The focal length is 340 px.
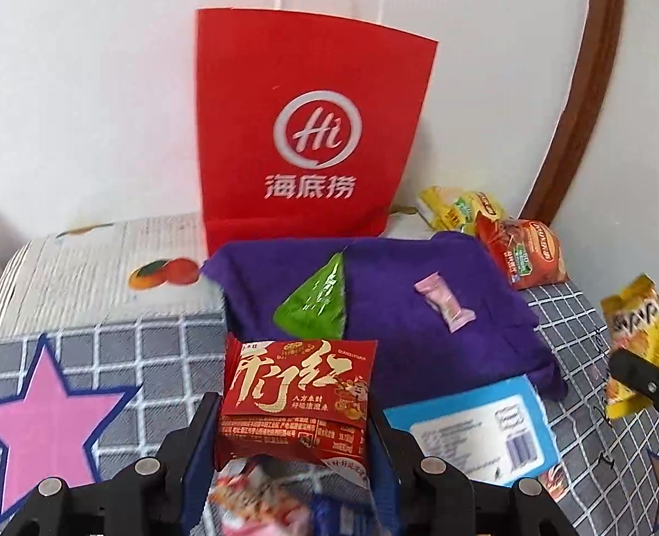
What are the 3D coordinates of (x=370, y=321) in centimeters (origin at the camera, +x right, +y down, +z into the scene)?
(4.2, 5.3, 34.0)

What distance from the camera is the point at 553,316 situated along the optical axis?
419 millimetres

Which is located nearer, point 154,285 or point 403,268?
point 154,285

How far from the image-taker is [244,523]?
0.476 feet

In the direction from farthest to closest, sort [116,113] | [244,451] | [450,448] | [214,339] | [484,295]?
[484,295]
[116,113]
[214,339]
[450,448]
[244,451]

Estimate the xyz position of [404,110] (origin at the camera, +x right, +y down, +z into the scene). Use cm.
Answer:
(8.0, -16.2, 31.9)

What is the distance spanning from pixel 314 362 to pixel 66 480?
23.7 cm

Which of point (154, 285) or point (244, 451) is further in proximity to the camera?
point (154, 285)

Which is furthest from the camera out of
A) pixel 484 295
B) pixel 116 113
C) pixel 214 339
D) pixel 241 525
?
pixel 484 295

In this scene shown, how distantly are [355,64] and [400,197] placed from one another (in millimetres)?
309

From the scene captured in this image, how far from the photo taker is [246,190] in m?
0.334

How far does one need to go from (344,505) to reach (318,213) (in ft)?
0.954

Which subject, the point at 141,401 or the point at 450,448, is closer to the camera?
the point at 450,448

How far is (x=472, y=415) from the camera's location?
21.7cm

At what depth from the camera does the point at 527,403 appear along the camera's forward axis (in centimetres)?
23.3

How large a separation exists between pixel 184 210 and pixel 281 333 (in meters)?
0.244

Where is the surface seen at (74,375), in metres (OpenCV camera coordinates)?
(-0.223, 0.089, 0.226)

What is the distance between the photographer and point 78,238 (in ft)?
1.175

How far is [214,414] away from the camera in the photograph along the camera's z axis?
0.092m

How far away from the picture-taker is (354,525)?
0.183 metres

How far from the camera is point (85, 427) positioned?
19.8 centimetres

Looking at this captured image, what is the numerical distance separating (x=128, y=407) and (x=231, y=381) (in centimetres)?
18.8

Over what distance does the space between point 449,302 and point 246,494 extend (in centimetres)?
28.5
